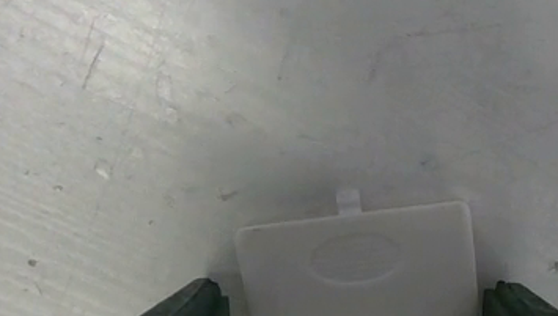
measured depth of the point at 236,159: 0.140 meters
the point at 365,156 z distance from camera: 0.136 meters
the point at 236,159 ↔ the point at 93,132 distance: 0.029 meters
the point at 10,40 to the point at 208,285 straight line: 0.060 meters
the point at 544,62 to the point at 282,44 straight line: 0.050 meters
